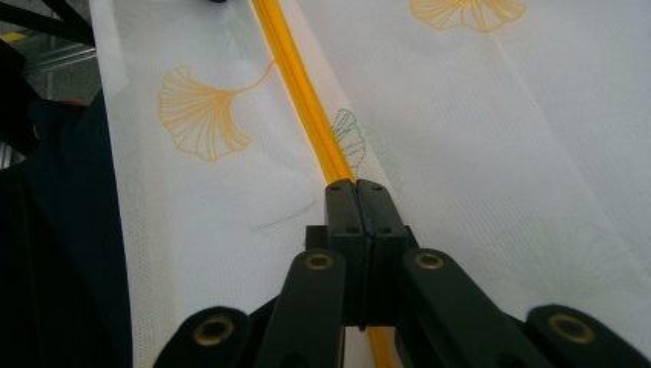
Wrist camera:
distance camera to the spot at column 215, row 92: 0.152 m.
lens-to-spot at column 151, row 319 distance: 0.120 m.
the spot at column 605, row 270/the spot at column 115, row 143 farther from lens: The spot at column 115, row 143.
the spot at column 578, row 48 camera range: 0.128 m.
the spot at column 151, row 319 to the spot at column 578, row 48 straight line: 0.190 m.
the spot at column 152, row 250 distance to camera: 0.129 m.
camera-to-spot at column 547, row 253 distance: 0.110 m.
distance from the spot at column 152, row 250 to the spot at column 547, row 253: 0.142 m.
